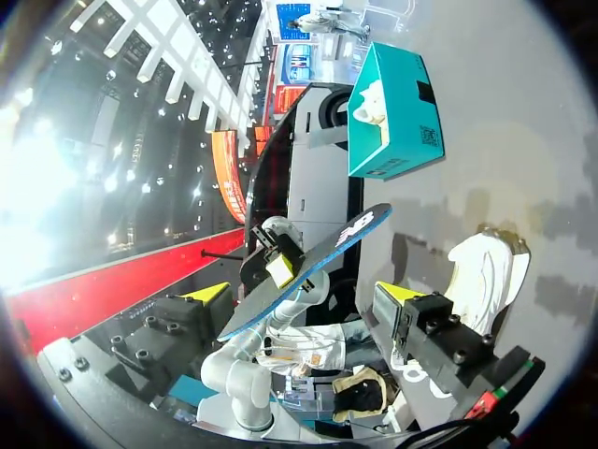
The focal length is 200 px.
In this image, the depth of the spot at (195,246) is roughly twenty feet.
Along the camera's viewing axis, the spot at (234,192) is twenty-two feet out.
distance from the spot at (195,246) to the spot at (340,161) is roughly nineteen feet
